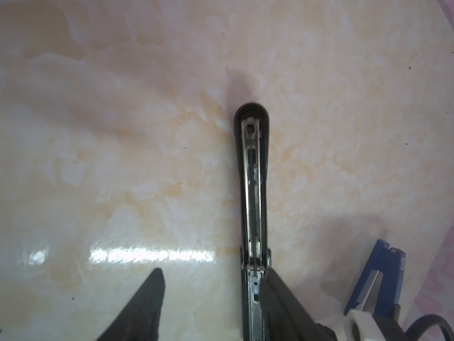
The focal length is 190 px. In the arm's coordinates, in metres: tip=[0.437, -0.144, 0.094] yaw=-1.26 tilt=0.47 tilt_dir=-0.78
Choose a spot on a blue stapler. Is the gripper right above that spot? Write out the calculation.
Blue stapler: at (386, 259)
Spot straight below the gripper: (171, 209)
Offset right in the picture ≈ 0.365 m
Offset up in the picture ≈ -0.152 m
Picture right, in the arm's axes = (cos(yaw), sin(yaw)) = (cos(-1.26), sin(-1.26)) = (0.306, -0.952)
Picture up, in the arm's axes = (-sin(yaw), cos(yaw)) = (0.952, 0.306)
Move = offset right × picture right + offset up × picture up = 0.365 × (0.306, -0.952) + (-0.152) × (0.952, 0.306) = (-0.033, -0.394) m
Goal = tip + move = (0.437, -0.144) + (-0.033, -0.394) = (0.404, -0.538) m
Length of the move = √((-0.033)² + (-0.394)²) = 0.395 m
Lined up (within 0.02 m)? 0.395 ≥ 0.02, so no
